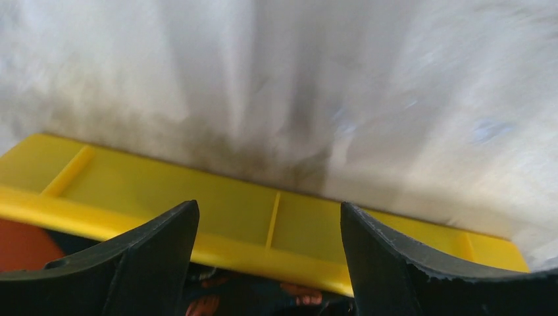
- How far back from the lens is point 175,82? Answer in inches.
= 5.8
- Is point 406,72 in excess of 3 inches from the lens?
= Yes.
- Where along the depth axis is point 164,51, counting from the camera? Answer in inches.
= 5.3
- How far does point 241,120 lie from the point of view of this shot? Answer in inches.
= 6.3
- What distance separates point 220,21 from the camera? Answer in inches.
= 4.7
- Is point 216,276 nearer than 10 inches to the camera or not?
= Yes.
